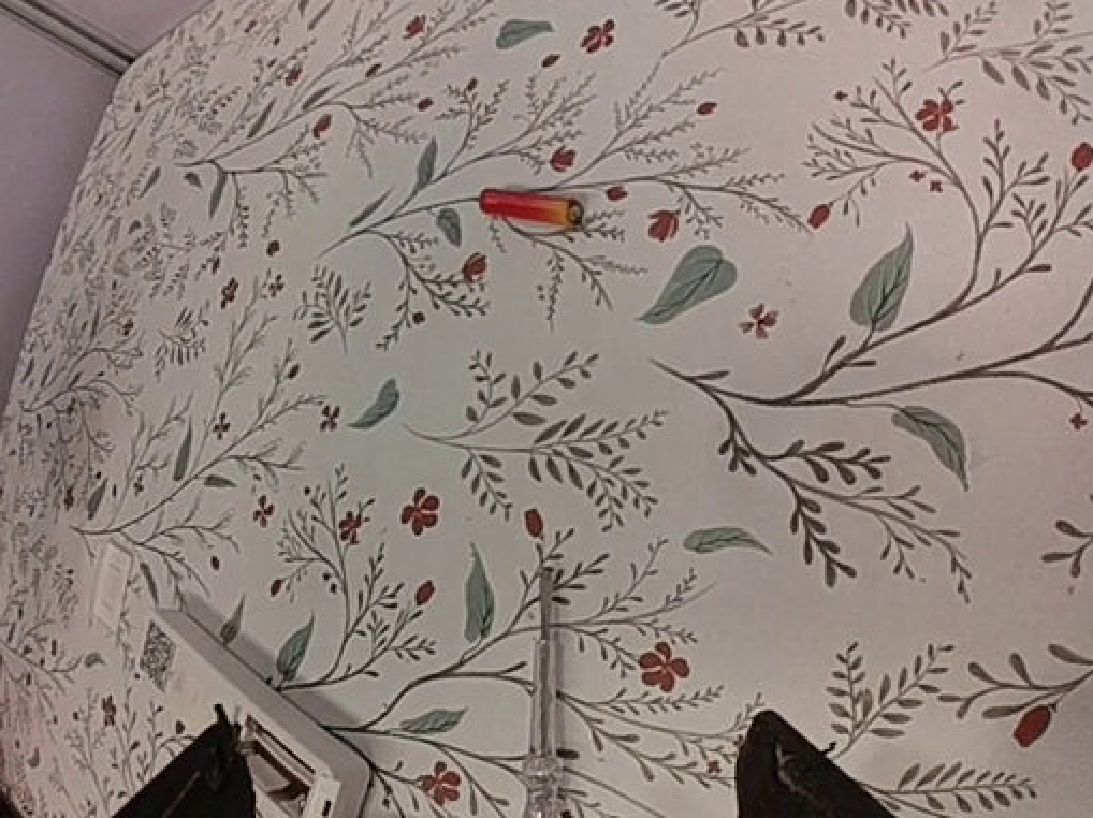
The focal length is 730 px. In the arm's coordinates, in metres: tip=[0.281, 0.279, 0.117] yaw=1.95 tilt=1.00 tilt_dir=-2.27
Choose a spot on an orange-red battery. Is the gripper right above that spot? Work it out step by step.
Orange-red battery: pixel (501, 205)
Where the gripper would land: (735, 704)
Error right in the picture ≈ -0.062 m
Error up in the picture ≈ 0.175 m
Picture right, in the arm's axes = (cos(yaw), sin(yaw)) = (cos(1.95), sin(1.95)) = (-0.370, 0.929)
Picture up, in the arm's axes = (-sin(yaw), cos(yaw)) = (-0.929, -0.370)
Move = error right × picture right + error up × picture up = -0.062 × (-0.370, 0.929) + 0.175 × (-0.929, -0.370) = (-0.140, -0.122) m
New position = tip + move = (0.281, 0.279) + (-0.140, -0.122) = (0.141, 0.157) m
Distance to move = √((-0.140)² + (-0.122)²) = 0.186 m
Lined up (within 0.02 m)? 0.186 ≥ 0.02, so no
